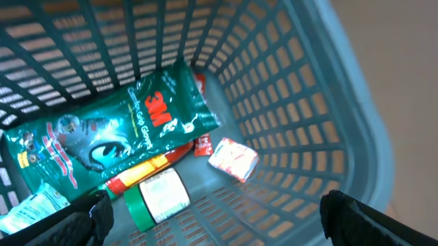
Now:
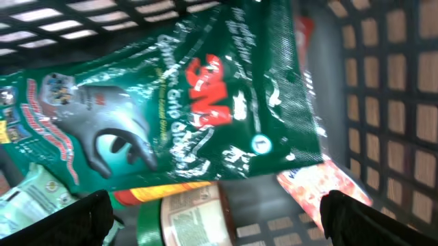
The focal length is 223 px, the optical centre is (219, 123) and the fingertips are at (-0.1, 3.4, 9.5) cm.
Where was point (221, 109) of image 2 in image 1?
[165, 114]
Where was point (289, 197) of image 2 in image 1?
[220, 174]
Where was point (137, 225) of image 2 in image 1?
[127, 201]
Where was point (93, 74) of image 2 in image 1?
[89, 113]
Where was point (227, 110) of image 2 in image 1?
[169, 114]
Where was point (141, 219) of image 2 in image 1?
[128, 196]
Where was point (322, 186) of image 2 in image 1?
[232, 154]
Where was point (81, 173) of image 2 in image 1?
[79, 178]
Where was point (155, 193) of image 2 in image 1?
[134, 176]
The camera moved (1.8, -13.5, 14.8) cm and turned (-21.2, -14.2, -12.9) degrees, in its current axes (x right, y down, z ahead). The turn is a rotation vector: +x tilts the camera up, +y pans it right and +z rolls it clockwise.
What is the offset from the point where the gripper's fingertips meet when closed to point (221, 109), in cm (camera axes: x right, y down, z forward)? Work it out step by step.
Match in image 1: (165, 114)
Lens distortion: small
Without the rotation = (165, 114) rotated by (21.2, 14.2, 12.9) degrees = (232, 21)
Shift in y = 21 - 109 = -88 px
Pixels from centre = 21 - 123 = -102 px
Depth = (focal length * move down - pixels from centre * move ahead) / shift = (223 * (-13.5) - (-102) * 14.8) / (-88) = (-3010.5 - (-1509.6)) / (-88) = -1500.9 / (-88) = 17.1 cm
Right of the camera = (x - centre x) * depth / focal length = (221 - 219) * 17.1 / 223 = 0.2 cm
Down from the camera = (y - centre y) * depth / focal length = (109 - 123) * 17.1 / 223 = -1.1 cm
From the fingertips = (right, down, depth) - fingertips = (0.2, -1.1, 17.1) - (-0.1, 3.4, 9.5) = (0.3, -4.5, 7.6) cm
Between the fingers? no
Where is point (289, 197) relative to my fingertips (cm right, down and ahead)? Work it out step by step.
Match in image 1: (220, 174)
Lens distortion: small
Without the rotation = (220, 174) rotated by (21.2, 14.2, 12.9) degrees = (274, 96)
Shift in y = 96 - 197 = -101 px
Pixels from centre = 96 - 123 = -27 px
Depth = (focal length * move down - pixels from centre * move ahead) / shift = (223 * (-13.5) - (-27) * 14.8) / (-101) = (-3010.5 - (-399.6)) / (-101) = -2610.9 / (-101) = 25.9 cm
Right of the camera = (x - centre x) * depth / focal length = (289 - 219) * 25.9 / 223 = 8.1 cm
Down from the camera = (y - centre y) * depth / focal length = (197 - 123) * 25.9 / 223 = 8.6 cm
From the fingertips = (right, down, depth) - fingertips = (8.1, 8.6, 25.9) - (-0.1, 3.4, 9.5) = (8.2, 5.2, 16.4) cm
Between the fingers? no
